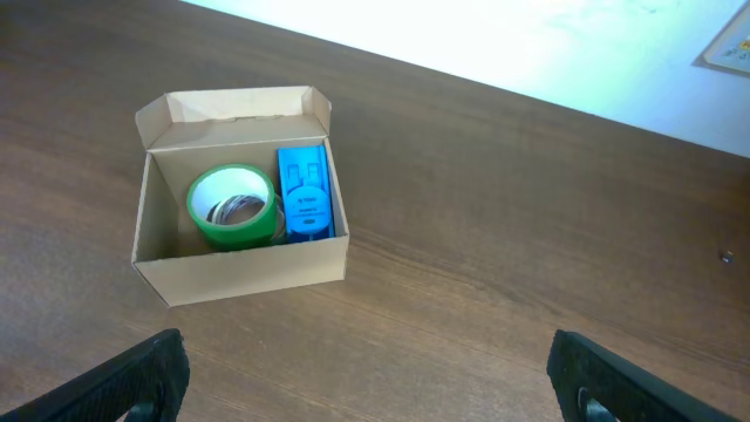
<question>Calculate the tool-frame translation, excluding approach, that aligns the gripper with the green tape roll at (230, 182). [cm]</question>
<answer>Left 16.7 centimetres; down 8.4 centimetres.</answer>
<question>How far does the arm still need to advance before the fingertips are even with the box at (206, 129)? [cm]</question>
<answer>36.5 centimetres.</answer>
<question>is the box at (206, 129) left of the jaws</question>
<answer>Yes.</answer>
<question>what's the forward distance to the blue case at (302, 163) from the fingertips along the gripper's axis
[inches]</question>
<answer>13.5 inches.</answer>
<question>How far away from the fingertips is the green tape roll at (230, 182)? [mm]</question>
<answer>391 millimetres.</answer>
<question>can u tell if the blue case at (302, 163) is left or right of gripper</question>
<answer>Left.</answer>
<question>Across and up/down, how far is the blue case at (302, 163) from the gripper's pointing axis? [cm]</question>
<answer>Left 8.1 centimetres; down 6.1 centimetres.</answer>
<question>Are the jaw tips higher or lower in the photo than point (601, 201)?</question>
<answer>Lower.</answer>
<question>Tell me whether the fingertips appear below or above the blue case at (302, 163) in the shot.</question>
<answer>Below.</answer>
